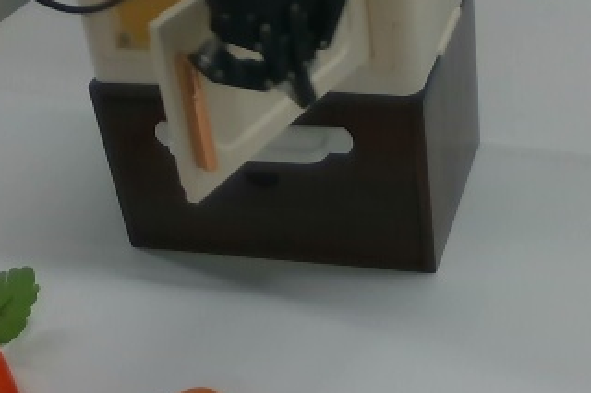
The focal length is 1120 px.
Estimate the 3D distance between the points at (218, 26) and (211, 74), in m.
0.033
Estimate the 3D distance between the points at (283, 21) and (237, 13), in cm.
5.3
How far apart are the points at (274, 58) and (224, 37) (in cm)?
4.4
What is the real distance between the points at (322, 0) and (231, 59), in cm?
8.1
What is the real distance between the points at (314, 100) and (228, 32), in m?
0.114
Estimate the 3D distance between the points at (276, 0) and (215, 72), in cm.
7.1
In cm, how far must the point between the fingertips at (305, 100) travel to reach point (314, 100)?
1.2
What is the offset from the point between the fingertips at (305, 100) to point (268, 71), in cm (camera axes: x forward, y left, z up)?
-4.7, 2.7, 1.8
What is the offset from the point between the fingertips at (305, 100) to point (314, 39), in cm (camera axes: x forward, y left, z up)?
-4.1, -0.6, 4.1
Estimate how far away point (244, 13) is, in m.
0.726
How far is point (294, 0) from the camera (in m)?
0.760
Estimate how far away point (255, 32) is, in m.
0.763
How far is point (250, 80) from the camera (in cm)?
78.4
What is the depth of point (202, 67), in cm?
77.1
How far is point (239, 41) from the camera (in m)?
0.759
